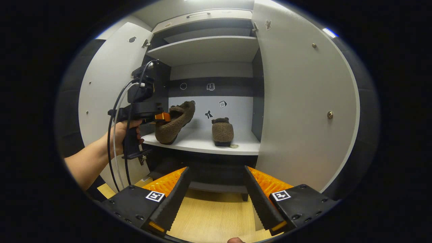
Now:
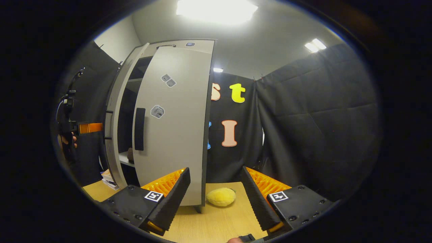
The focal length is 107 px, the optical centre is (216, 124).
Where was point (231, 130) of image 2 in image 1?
hidden
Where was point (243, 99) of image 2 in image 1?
hidden
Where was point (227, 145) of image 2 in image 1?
hidden
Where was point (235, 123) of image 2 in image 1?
hidden
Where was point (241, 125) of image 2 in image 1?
hidden
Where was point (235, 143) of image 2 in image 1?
hidden
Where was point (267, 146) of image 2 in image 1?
hidden
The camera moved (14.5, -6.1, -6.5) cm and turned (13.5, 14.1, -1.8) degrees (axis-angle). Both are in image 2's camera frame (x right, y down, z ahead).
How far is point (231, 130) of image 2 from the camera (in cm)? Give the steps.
Match in image 1: hidden, so can't triangulate
Depth by eye ≈ 117.6 cm
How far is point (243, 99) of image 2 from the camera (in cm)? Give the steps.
Match in image 1: hidden, so can't triangulate
Depth by eye ≈ 123.7 cm
